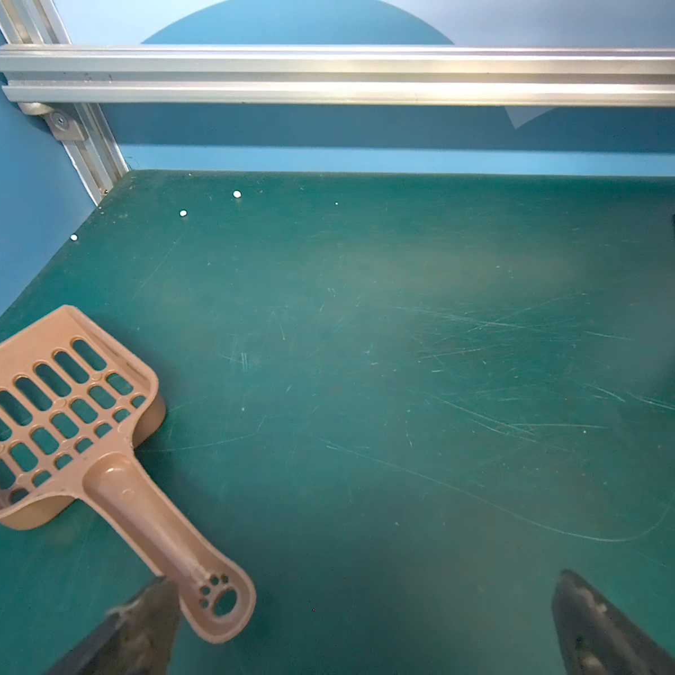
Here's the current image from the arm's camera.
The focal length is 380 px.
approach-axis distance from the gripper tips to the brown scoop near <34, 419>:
10.1 cm
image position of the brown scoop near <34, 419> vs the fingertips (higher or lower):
higher
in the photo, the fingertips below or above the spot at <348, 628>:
above
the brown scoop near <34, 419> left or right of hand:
left
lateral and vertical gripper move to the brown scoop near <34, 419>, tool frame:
left 17.2 cm, down 2.6 cm
